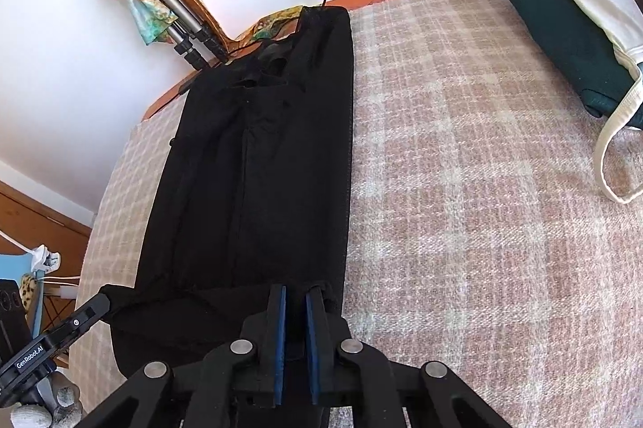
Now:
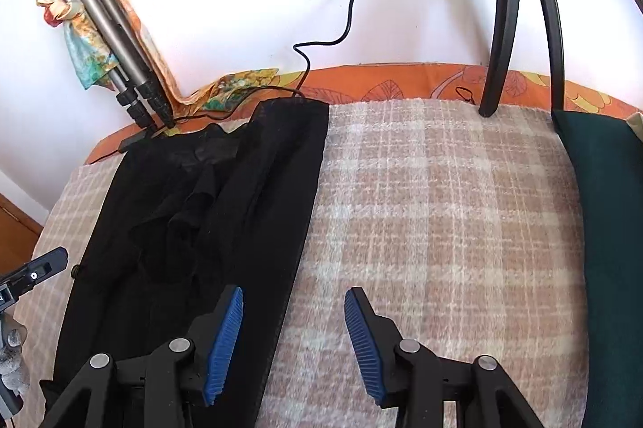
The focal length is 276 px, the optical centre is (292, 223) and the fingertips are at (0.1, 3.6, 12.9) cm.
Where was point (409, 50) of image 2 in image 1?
out of view
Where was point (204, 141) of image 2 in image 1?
[262, 50]
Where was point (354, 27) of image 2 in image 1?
out of view
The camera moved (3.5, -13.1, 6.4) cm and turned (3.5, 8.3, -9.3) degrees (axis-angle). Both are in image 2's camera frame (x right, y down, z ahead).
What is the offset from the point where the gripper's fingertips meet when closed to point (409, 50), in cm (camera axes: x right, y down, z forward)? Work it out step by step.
Same point in image 1: out of view, so can't triangulate
Estimated depth ≈ 22.2 cm
Right of the camera ≈ 12.0 cm
Down from the camera ≈ -17.6 cm
Offset = (right, down, depth) - fingertips = (12.0, -17.6, 22.2) - (0.1, 3.6, 12.9) = (11.9, -21.2, 9.3) cm
Between the fingers? no
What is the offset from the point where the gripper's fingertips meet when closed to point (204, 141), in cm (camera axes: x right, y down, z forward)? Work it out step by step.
Same point in image 1: (262, 50)
Lens distortion: too large to triangulate
Estimated depth ≈ 24.8 cm
Right of the camera ≈ -8.4 cm
Down from the camera ≈ -7.9 cm
Offset = (right, down, depth) - fingertips = (-8.4, -7.9, 24.8) - (0.1, 3.6, 12.9) = (-8.5, -11.5, 11.9) cm
Between the fingers? no
